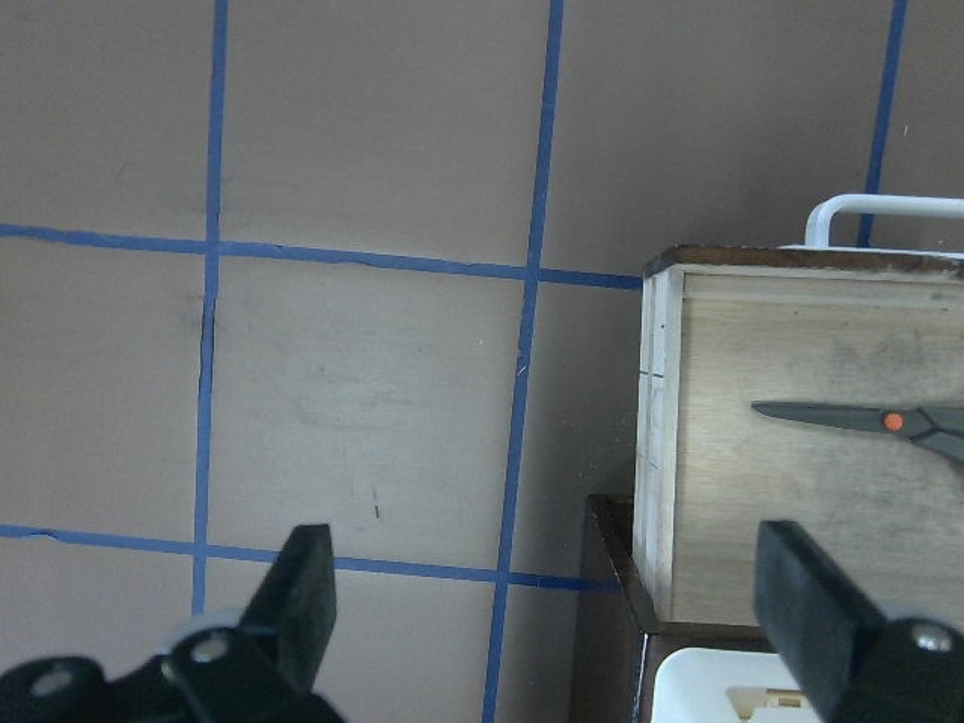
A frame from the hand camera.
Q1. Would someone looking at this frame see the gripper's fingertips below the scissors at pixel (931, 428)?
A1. Yes.

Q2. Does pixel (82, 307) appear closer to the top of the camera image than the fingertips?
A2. Yes.

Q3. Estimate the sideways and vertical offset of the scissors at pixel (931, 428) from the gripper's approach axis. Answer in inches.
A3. Shift 9.3 in right and 2.0 in down.

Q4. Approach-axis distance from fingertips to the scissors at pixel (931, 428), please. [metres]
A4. Estimated 0.247 m.

